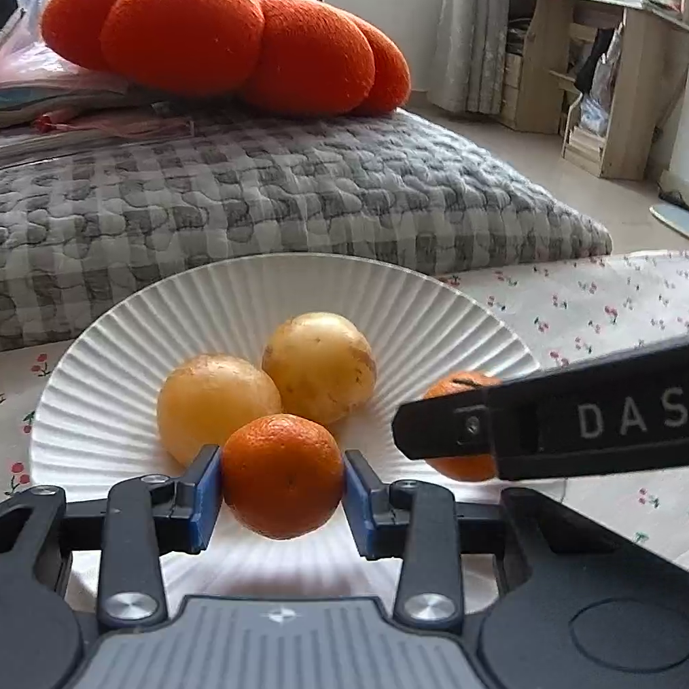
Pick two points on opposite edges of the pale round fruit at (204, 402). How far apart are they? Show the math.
True size: about 4.7 cm
Edge pixels: (158, 429), (261, 370)
Size in pixels = sqrt((261 - 158)^2 + (429 - 370)^2) = 119 px
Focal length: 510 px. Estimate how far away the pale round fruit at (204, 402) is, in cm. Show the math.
Distance from the camera = focal length * true size / size in pixels = 510 * 4.7 / 119 = 20.1 cm
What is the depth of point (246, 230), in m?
0.30
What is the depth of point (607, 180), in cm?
155.7
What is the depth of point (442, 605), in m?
0.06
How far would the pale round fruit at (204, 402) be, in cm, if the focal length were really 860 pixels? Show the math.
Distance from the camera = focal length * true size / size in pixels = 860 * 4.7 / 119 = 34.0 cm
